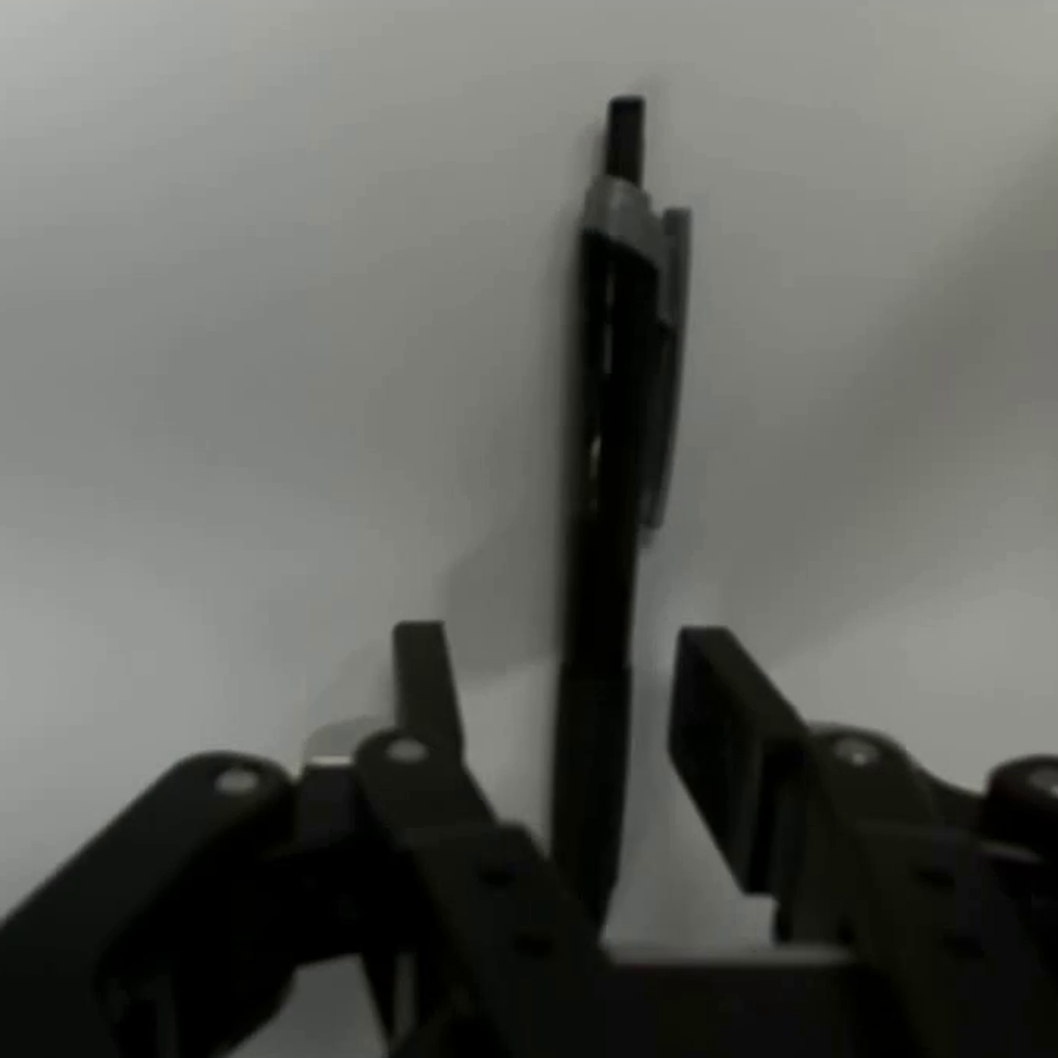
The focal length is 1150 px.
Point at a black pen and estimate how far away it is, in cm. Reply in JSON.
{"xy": [638, 239], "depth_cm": 15.1}
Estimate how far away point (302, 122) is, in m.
0.150
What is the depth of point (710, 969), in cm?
9.6
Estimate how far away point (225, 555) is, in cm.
17.2
